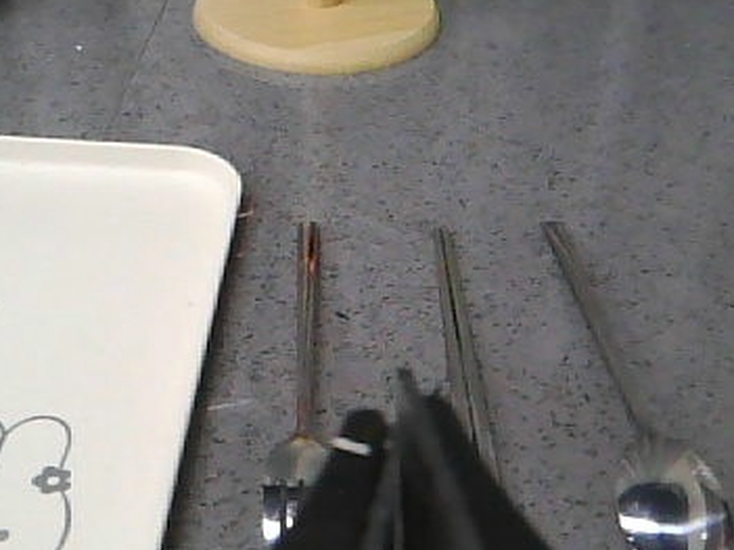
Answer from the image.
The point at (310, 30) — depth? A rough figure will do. approximately 23 in
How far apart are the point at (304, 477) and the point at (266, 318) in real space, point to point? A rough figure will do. approximately 3 in
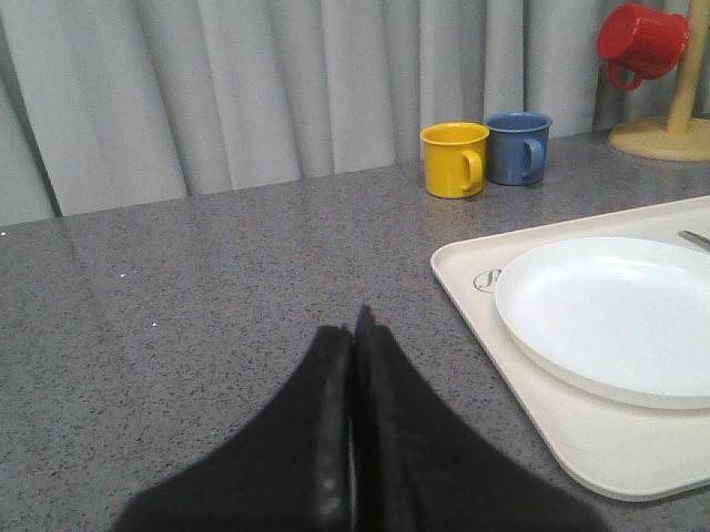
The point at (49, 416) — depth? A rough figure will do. approximately 15 in
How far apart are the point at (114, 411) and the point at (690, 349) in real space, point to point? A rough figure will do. approximately 15 in
